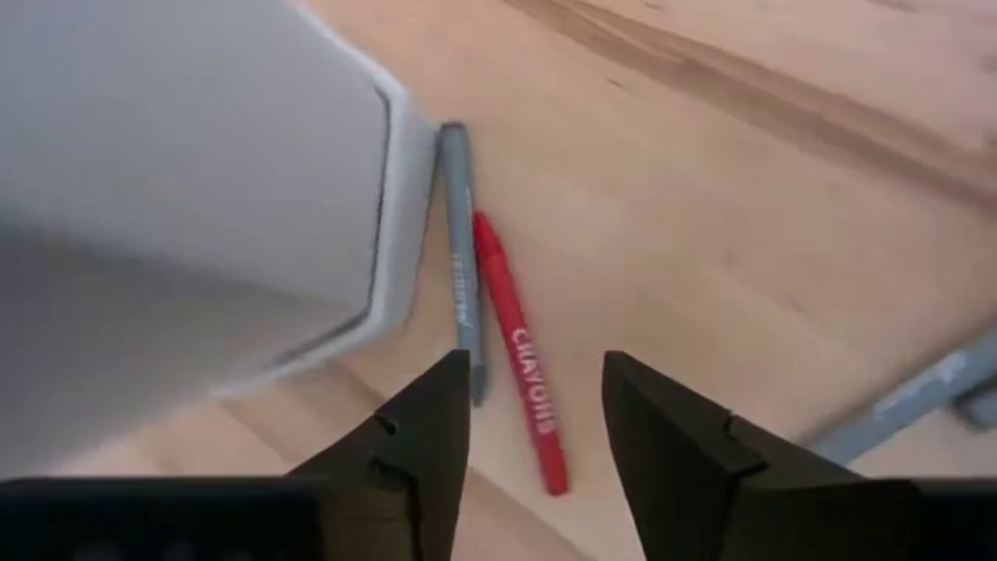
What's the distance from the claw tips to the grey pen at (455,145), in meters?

0.080 m

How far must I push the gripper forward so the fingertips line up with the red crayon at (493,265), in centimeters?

4.9 cm

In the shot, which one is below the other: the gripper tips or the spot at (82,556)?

the spot at (82,556)

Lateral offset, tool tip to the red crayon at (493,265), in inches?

0.4 in to the left

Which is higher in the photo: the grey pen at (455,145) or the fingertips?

the grey pen at (455,145)

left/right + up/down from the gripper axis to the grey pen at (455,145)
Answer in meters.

0.022 m to the left, 0.040 m up

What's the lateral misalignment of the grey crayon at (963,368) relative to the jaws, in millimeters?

97 mm to the right

